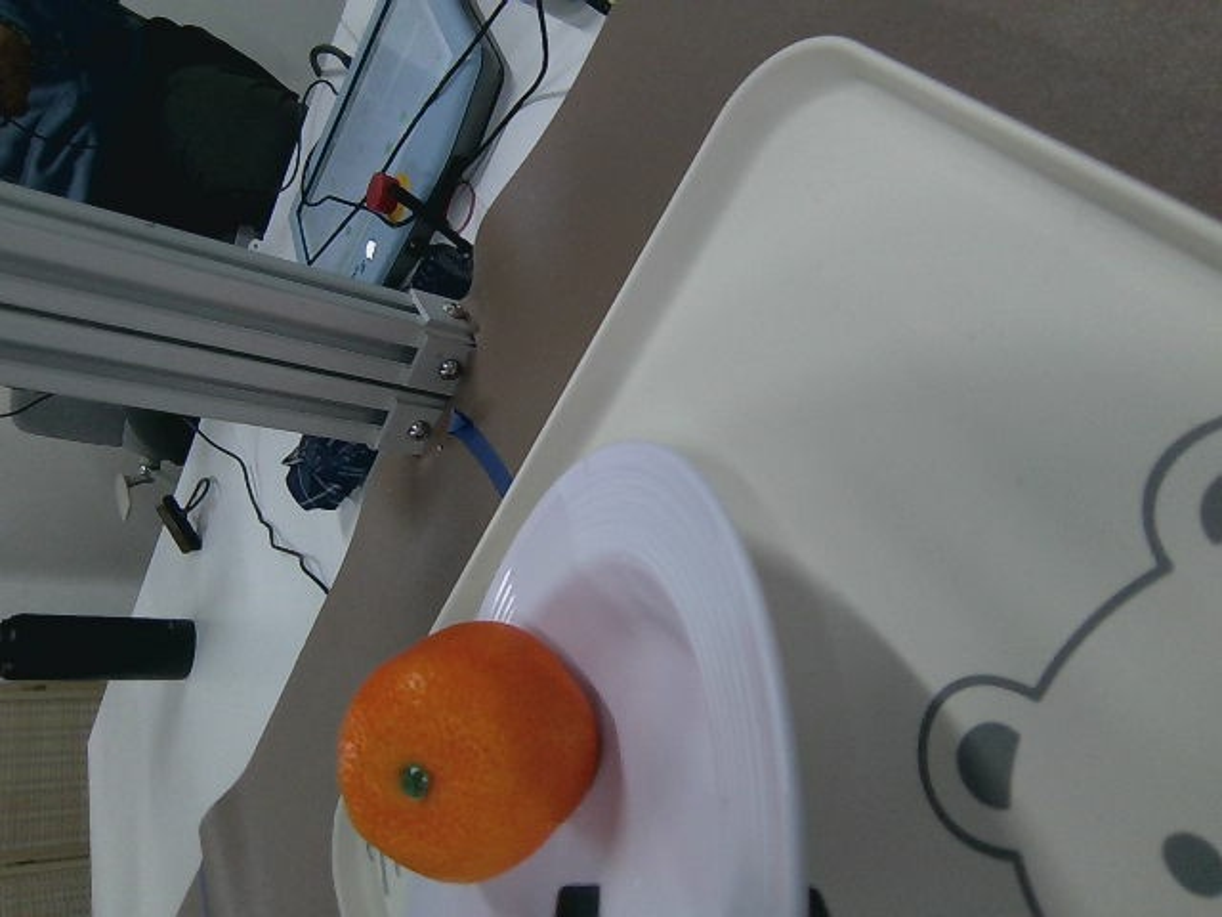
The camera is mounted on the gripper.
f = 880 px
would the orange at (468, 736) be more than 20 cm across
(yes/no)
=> No.
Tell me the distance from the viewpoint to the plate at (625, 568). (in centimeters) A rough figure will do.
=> ~22 cm.
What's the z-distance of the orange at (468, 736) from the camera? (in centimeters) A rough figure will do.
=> ~21 cm.
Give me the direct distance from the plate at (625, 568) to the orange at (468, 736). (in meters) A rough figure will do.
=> ~0.06 m.
